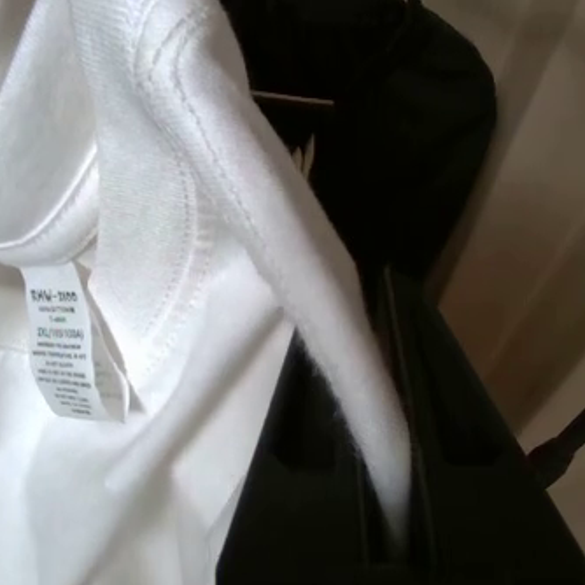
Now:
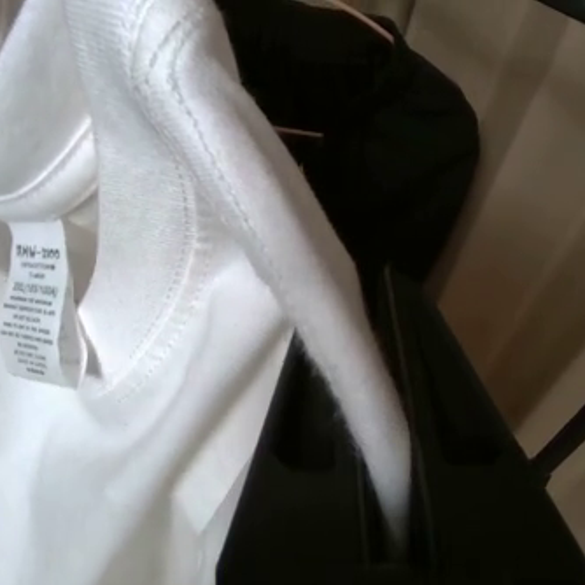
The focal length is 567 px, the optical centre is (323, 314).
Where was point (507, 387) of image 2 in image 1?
[523, 365]
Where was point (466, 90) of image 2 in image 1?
[483, 53]
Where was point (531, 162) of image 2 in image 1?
[551, 128]
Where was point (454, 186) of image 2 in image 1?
[470, 154]
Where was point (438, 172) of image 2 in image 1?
[453, 139]
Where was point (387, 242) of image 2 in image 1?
[400, 214]
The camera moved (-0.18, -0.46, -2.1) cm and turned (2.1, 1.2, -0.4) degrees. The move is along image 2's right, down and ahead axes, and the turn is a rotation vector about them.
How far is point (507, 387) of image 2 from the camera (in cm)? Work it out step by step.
Same point in image 1: (523, 365)
Lens distortion: small
Corrected for the turn = (523, 365) rotated by (-2.1, -1.2, 0.4) degrees = (510, 387)
Parallax in x = 510 − 507 = 3 px, too small to triangulate
Depth by eye ≈ 88.5 cm
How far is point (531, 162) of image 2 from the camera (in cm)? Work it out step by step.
Same point in image 1: (551, 128)
Lens distortion: small
Corrected for the turn = (551, 128) rotated by (-2.1, -1.2, 0.4) degrees = (536, 154)
Parallax in y = 154 − 162 = -8 px, too small to triangulate
Depth by eye ≈ 69.6 cm
